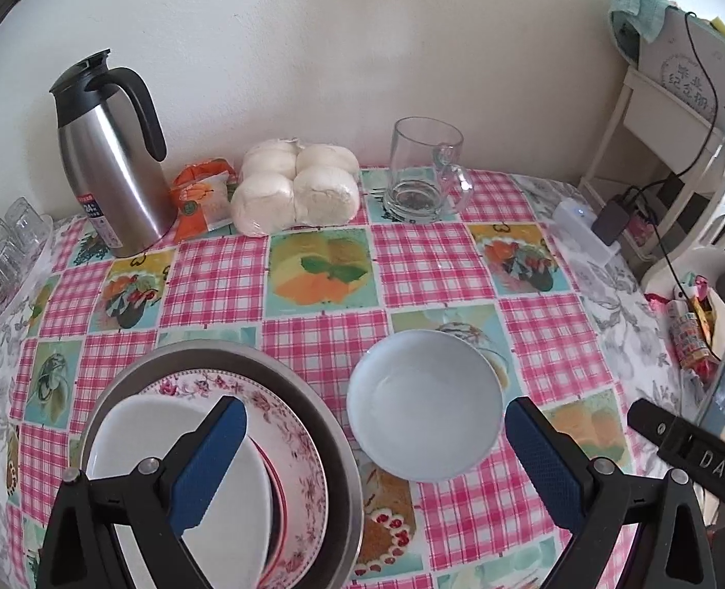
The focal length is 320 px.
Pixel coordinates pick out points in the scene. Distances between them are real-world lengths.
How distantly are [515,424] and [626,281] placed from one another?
43.6cm

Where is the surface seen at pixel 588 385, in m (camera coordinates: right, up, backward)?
(0.242, -0.095, -0.265)

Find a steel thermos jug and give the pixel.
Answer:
(113, 158)

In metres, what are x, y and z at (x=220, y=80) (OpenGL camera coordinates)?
(-0.205, 0.309, -0.343)

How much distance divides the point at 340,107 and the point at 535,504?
545 mm

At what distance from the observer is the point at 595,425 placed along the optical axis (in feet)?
0.785

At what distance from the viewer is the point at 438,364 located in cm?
24.3

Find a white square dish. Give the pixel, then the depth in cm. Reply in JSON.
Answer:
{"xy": [133, 439], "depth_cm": 13.0}

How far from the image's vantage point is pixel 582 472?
0.058m

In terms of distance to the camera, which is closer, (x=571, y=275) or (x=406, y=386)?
(x=406, y=386)

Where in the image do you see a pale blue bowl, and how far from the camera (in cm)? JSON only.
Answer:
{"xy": [424, 404], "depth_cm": 23.5}

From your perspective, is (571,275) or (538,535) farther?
(571,275)

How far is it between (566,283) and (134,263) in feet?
1.860

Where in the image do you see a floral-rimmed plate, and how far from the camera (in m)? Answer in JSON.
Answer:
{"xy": [292, 435], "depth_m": 0.204}

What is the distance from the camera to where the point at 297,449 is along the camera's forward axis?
200 mm

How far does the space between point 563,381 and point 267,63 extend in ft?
1.768

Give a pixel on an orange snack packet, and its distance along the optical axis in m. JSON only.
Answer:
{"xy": [200, 203], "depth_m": 0.345}

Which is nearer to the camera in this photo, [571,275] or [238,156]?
[571,275]

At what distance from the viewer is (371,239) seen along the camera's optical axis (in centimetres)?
36.7

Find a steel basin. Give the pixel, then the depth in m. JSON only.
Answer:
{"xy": [323, 419], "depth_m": 0.200}

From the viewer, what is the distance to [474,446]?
19.8 cm

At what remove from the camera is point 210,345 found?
228 millimetres

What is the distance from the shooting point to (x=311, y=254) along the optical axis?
0.349m
